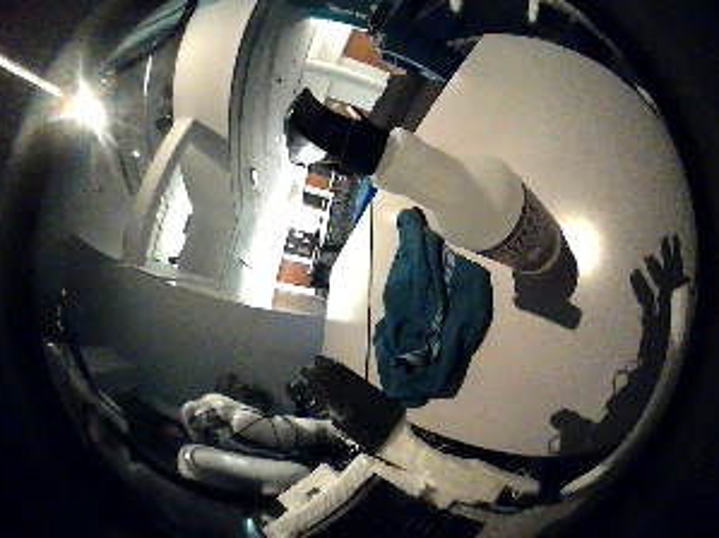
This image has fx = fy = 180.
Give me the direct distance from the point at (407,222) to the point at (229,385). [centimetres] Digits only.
271.3
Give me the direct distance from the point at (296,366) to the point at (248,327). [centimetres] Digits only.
75.6
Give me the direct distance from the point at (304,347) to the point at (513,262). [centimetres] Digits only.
237.5
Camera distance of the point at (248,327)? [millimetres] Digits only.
1950
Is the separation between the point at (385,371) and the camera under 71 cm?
yep
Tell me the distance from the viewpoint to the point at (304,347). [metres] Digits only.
2.132
